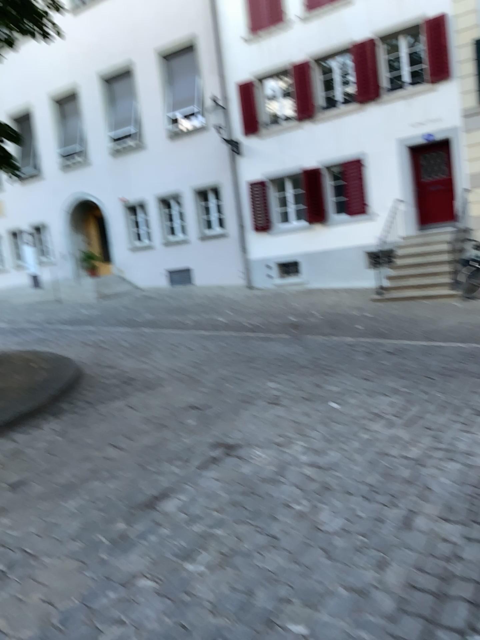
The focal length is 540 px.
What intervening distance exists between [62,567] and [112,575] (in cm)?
25

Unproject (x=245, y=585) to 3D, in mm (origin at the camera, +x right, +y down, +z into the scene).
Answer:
(24, 1075, 2119)

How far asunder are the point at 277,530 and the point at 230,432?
1.48 m

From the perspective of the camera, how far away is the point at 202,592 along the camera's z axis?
2086 mm

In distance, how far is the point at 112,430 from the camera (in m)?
4.16

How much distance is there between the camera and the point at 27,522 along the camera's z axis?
276 cm

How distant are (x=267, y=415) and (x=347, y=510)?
171cm

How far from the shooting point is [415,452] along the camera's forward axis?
134 inches

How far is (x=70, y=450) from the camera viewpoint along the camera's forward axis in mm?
3773

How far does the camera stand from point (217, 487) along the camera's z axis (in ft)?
9.94

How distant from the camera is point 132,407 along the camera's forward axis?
15.6 ft

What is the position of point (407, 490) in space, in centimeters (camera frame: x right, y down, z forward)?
(90, 95, 287)

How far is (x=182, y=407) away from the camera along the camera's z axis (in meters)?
4.69

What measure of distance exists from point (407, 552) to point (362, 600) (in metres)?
0.39

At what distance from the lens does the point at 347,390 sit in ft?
16.3

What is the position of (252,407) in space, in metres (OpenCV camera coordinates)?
(0.12, 0.81, 4.59)

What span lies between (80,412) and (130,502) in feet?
6.46
